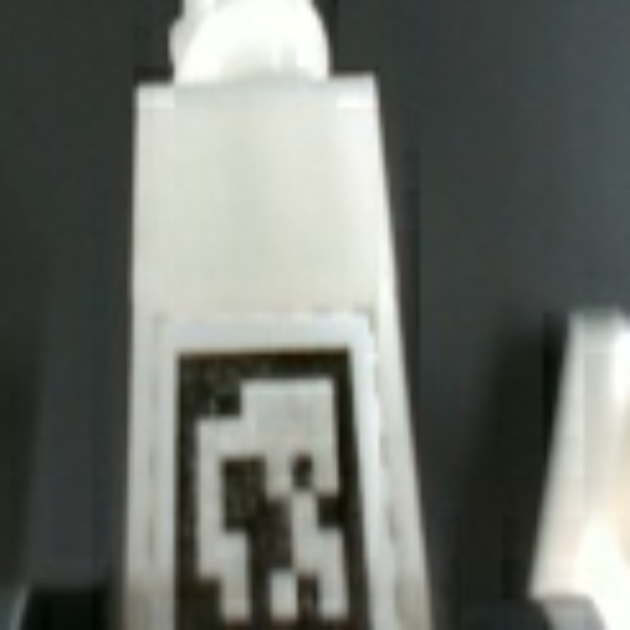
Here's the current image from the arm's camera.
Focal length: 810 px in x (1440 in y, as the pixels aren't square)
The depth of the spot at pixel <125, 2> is 249 millimetres.
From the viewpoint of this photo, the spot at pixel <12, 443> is 246 millimetres away.
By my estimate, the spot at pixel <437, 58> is 254 millimetres from the camera.
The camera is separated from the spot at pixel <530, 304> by 254 millimetres.
